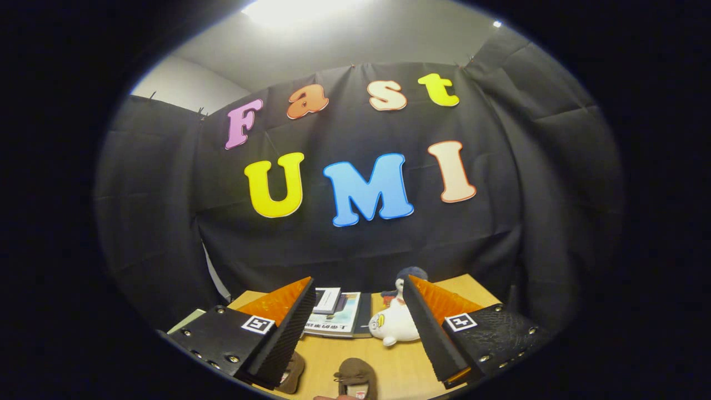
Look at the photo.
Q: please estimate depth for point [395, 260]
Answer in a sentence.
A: The photo places point [395, 260] at a depth of 75.5 cm.
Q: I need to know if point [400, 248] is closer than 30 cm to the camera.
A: No.
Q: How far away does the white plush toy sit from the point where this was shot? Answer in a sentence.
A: Looking through the camera, the white plush toy is about 38.9 cm away.
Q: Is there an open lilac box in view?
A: No.
